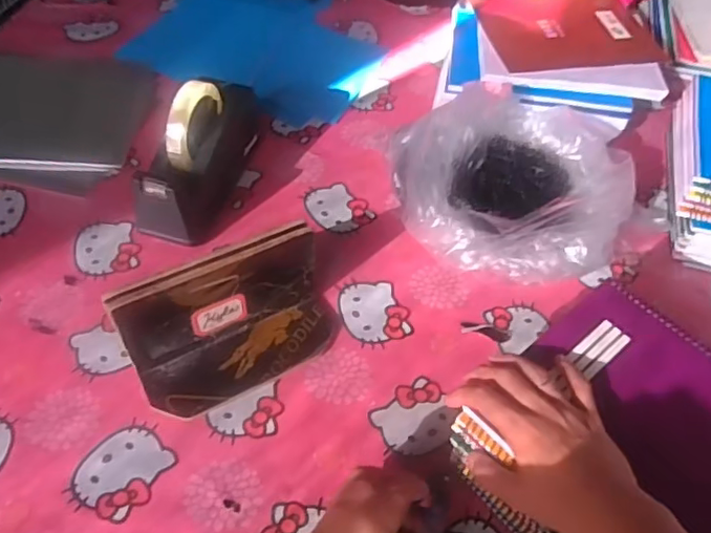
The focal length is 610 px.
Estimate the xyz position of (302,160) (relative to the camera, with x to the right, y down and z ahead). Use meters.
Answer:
(-0.072, -0.144, 0.822)

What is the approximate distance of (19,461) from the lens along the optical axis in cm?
55.3

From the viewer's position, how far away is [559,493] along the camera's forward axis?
0.411 meters

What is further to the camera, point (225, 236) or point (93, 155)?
point (93, 155)

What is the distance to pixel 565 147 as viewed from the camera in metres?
0.759

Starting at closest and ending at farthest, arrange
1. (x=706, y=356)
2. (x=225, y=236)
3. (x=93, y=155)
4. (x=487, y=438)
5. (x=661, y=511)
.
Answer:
(x=661, y=511), (x=487, y=438), (x=706, y=356), (x=225, y=236), (x=93, y=155)

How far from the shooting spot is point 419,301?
26.79 inches

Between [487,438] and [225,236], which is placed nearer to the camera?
[487,438]

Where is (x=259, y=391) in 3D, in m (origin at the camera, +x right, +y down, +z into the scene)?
(-0.095, 0.124, 0.602)

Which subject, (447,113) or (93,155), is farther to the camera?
(93,155)

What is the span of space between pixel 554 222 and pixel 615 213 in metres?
0.097

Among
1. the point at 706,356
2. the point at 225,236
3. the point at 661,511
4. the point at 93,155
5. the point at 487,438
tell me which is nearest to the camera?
the point at 661,511

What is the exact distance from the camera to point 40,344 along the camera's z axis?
630 millimetres

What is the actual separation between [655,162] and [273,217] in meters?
0.535

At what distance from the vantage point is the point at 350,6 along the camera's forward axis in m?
1.070

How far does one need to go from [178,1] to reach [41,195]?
50.1 cm

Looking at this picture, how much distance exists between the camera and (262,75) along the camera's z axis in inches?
36.75

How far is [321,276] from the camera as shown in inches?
27.29

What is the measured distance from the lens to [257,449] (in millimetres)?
570

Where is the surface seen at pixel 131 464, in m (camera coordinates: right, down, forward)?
(-0.205, 0.181, 0.555)

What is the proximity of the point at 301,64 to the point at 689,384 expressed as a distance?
0.714 m

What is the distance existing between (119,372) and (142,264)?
0.469ft

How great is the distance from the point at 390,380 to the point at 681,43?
80.1cm
